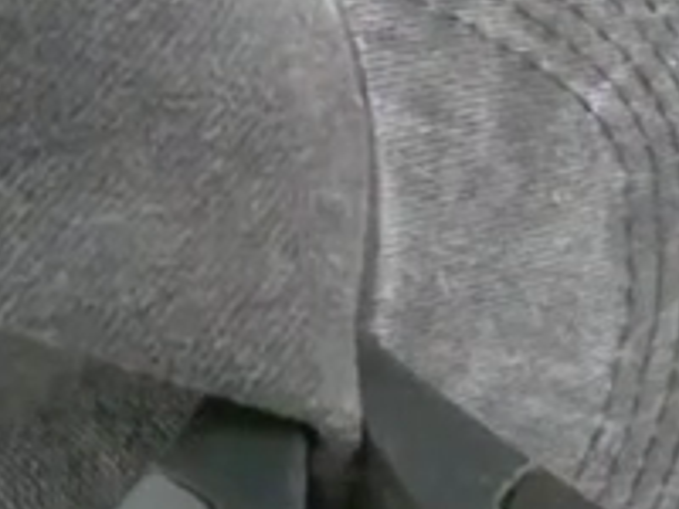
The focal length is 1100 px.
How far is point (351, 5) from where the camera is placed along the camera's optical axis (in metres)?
0.11

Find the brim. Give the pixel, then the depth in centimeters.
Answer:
(612,225), 12.3 centimeters

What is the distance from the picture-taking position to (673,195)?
125 millimetres

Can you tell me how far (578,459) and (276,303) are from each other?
5.1 centimetres

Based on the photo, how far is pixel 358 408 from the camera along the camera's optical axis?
0.09 m

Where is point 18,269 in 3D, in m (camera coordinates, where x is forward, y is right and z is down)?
(0.087, -0.026, 0.001)

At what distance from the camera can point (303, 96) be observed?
0.312 feet

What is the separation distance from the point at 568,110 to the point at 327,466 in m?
0.05

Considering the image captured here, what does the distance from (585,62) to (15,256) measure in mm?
64

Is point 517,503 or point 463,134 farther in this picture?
point 463,134

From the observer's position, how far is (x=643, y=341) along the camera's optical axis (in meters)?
0.13

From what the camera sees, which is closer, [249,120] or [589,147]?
[249,120]

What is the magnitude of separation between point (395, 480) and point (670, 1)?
0.07m

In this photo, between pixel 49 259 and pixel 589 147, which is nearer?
pixel 49 259

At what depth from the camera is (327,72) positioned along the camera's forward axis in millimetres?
98

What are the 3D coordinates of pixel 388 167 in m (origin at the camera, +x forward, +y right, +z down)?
(0.110, 0.004, -0.009)

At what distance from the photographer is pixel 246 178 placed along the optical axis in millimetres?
91

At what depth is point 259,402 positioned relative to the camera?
0.09 m
